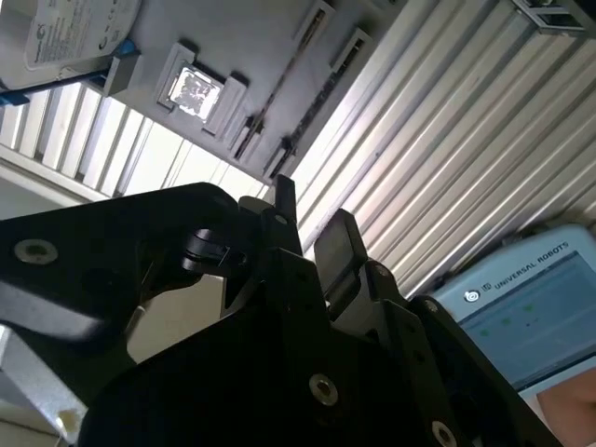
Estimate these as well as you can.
How much distance separates the camera from the spot at column 234, row 38, in inches? 11.5 inches
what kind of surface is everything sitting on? a grooved silver metal table
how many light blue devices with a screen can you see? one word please one
Is distance camera to the spot at column 29, row 71 smaller than 4 inches? no
Guess how far the spot at column 162, row 55 is from the lens. Give it in inches. 11.8 inches
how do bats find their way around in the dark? many bats use echolocation, making high-pitched calls and listening for the echoes.
So which is further, the spot at column 335, row 315 or the spot at column 125, row 151? the spot at column 125, row 151
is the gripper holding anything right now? no, it doesn't look like the gripper is holding anything.
